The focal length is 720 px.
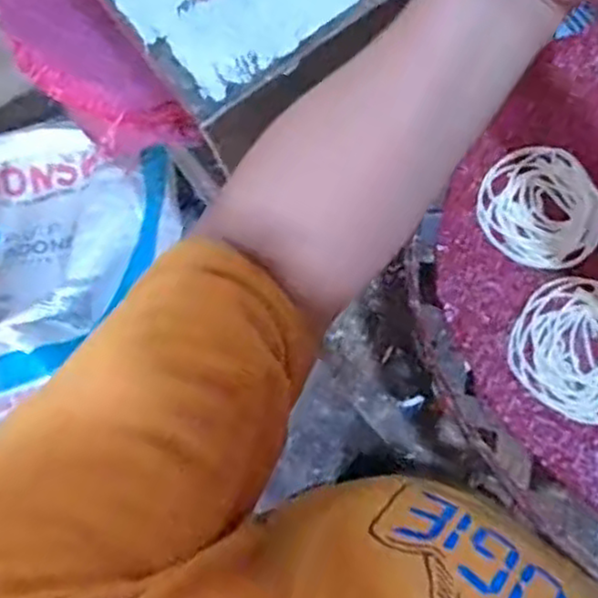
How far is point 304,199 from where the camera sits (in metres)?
0.31

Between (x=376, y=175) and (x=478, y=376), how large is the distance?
0.14m

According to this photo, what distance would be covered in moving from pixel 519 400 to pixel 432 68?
0.19 meters

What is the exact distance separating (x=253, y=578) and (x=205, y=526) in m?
0.02

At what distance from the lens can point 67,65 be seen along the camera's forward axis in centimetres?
66.5

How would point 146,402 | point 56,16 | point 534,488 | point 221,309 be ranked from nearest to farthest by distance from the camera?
point 146,402
point 221,309
point 534,488
point 56,16

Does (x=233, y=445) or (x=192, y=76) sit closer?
(x=233, y=445)

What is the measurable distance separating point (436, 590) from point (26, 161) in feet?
4.36

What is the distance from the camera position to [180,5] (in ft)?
1.38

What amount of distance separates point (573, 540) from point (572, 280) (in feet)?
0.43

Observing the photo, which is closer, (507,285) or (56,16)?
(507,285)

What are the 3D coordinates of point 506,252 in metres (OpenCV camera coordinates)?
(0.120, -0.028, 0.408)

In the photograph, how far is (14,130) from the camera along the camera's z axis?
54.75 inches

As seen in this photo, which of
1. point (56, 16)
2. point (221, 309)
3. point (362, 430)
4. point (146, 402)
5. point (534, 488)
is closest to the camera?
point (146, 402)

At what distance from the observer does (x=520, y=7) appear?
0.28 m

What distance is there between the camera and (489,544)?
33.2cm

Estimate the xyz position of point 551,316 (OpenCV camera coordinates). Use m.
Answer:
(0.141, 0.008, 0.397)

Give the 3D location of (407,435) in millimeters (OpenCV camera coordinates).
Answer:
(88, 102, 594)

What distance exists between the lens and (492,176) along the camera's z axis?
41.3 cm

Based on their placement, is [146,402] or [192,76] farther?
[192,76]

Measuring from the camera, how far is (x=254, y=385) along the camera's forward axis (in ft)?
0.92

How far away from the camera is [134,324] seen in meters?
0.29

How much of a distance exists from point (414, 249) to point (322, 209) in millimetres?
117
